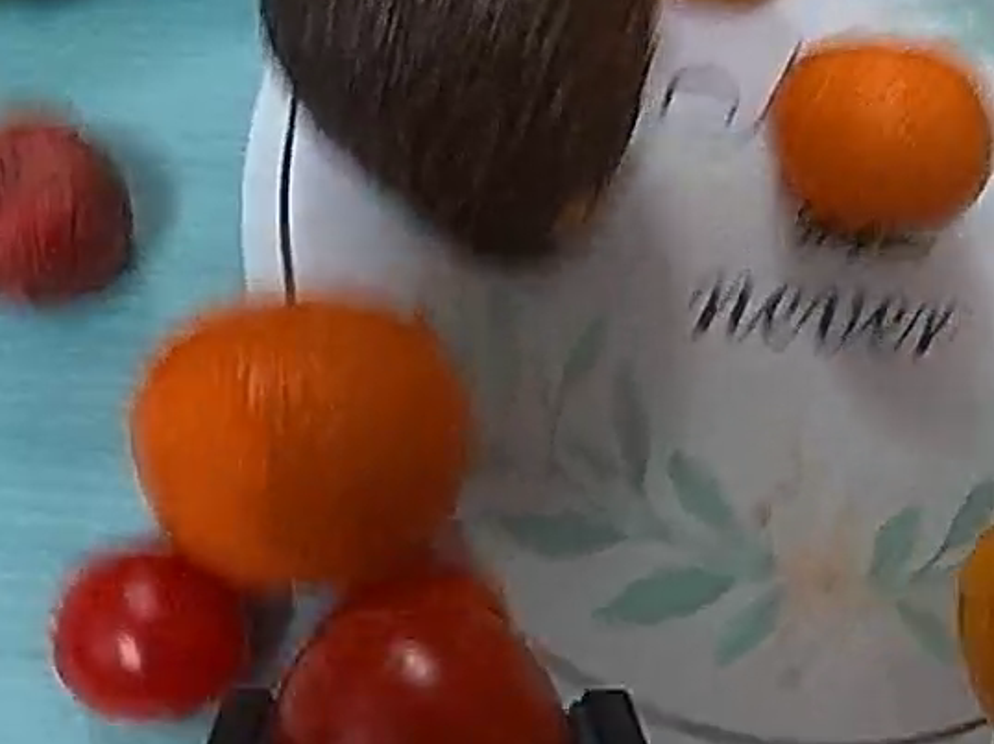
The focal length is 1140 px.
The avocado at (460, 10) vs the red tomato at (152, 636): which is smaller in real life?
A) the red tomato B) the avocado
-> A
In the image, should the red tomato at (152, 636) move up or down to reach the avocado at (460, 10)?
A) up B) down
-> A
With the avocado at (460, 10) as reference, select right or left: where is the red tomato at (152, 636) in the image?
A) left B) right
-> A
